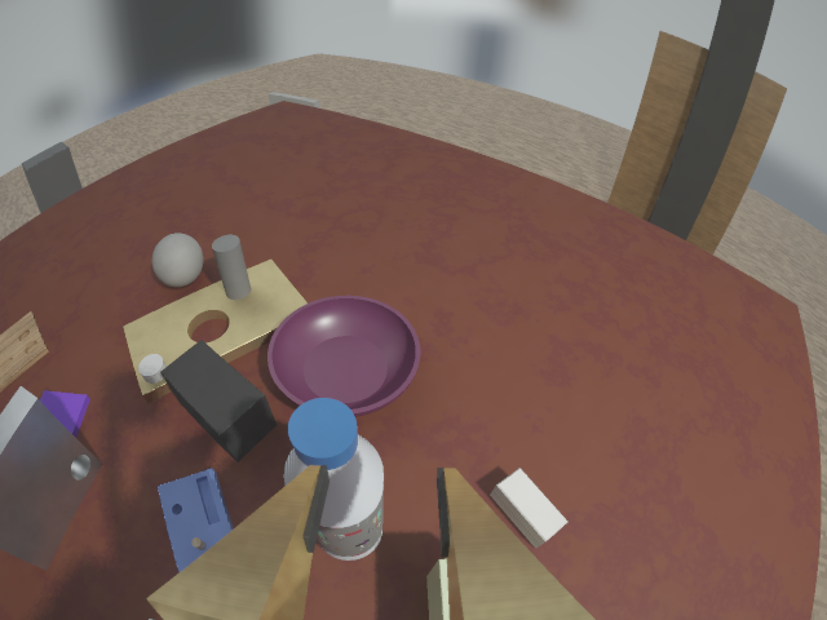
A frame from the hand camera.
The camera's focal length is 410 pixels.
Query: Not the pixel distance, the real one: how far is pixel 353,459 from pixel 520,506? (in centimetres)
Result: 17.1cm
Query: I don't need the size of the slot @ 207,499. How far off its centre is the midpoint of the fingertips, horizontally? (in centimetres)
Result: 14.7cm
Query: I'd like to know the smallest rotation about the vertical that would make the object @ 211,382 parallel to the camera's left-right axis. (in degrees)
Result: 35°
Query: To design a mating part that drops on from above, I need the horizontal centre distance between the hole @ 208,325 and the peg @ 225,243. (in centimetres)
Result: 5.9cm
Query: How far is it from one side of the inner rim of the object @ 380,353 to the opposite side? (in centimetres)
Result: 13.2cm
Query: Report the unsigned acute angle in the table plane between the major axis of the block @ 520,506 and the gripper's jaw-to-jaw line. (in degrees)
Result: 56°
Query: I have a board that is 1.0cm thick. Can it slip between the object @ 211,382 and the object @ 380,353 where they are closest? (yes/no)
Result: yes
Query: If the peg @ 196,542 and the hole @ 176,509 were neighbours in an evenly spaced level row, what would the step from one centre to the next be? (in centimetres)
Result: 3.9cm
